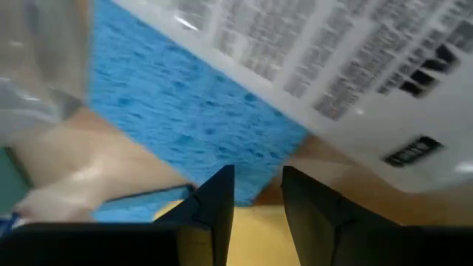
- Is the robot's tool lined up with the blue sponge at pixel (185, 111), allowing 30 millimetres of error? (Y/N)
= N
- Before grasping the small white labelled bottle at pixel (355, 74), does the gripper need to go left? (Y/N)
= N
